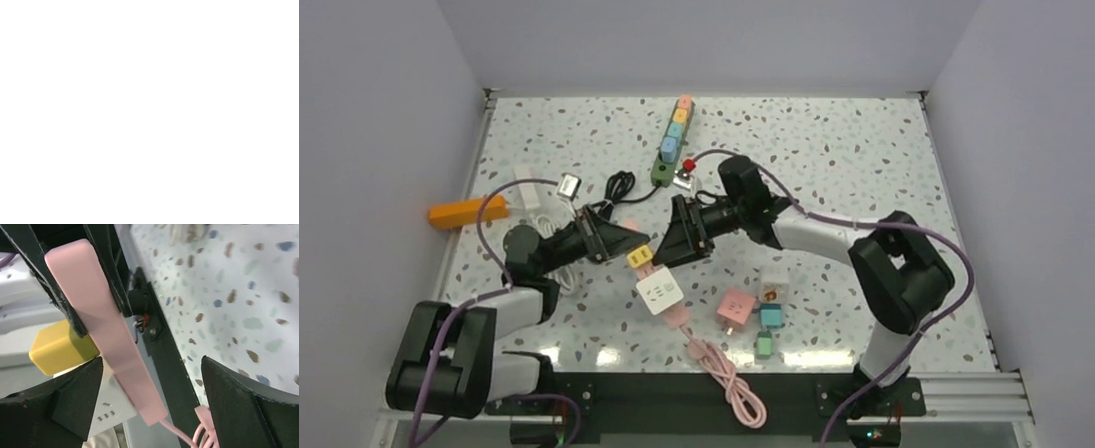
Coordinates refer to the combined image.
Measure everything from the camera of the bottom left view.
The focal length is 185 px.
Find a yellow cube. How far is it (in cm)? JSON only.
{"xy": [58, 347], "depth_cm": 12.9}
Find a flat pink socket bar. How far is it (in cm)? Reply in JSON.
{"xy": [108, 331], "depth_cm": 13.0}
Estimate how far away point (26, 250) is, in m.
0.117
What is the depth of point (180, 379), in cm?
36.9
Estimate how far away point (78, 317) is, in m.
0.119
